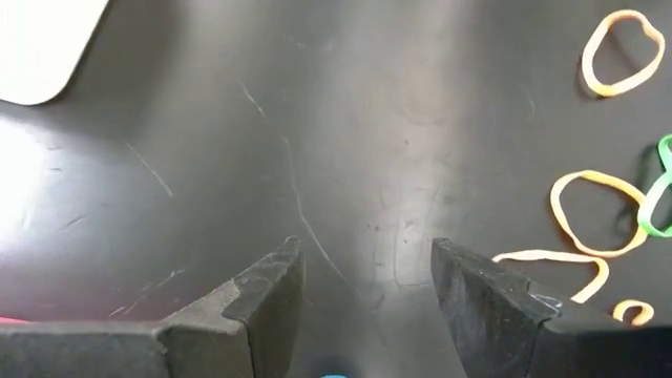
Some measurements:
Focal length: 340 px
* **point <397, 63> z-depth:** 0.247 m
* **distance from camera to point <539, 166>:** 0.230 m
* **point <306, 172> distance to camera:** 0.228 m
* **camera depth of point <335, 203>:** 0.223 m
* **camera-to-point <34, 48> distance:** 0.240 m
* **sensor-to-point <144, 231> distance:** 0.217 m
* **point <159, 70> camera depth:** 0.244 m
